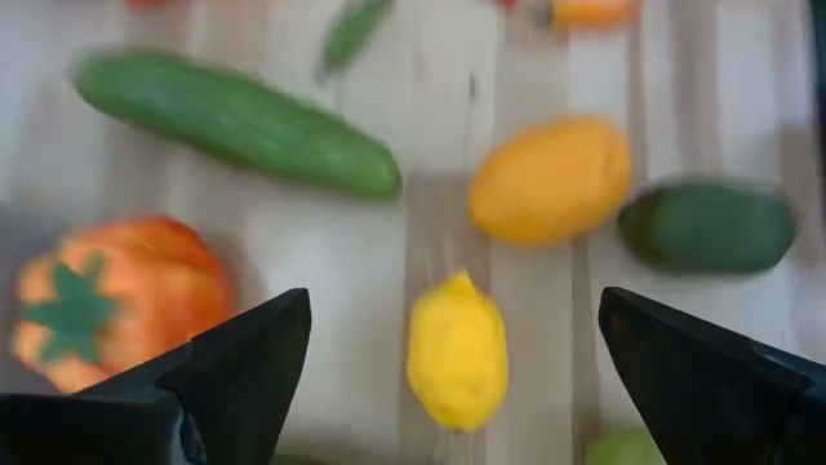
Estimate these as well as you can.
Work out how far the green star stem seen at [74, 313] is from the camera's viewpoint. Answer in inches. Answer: 6.3 inches
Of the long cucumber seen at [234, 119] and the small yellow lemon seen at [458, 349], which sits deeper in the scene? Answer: the long cucumber
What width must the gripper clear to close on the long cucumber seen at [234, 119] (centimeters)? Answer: 4.2 centimeters
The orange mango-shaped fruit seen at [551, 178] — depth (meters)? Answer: 0.183 meters
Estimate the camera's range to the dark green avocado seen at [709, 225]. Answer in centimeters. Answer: 18.6 centimeters
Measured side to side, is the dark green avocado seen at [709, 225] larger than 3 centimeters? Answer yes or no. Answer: yes
